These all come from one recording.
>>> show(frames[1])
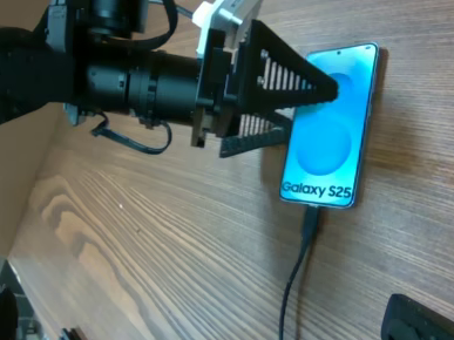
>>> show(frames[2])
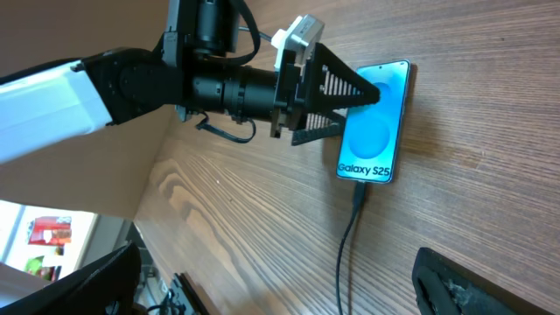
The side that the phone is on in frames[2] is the right.
